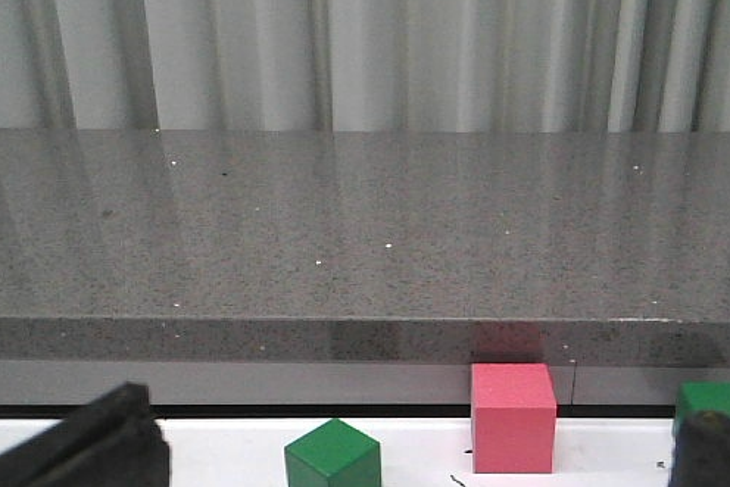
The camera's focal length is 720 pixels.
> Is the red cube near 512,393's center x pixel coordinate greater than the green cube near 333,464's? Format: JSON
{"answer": "yes"}
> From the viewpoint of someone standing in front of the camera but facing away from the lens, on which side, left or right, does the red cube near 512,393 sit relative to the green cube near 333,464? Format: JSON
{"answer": "right"}
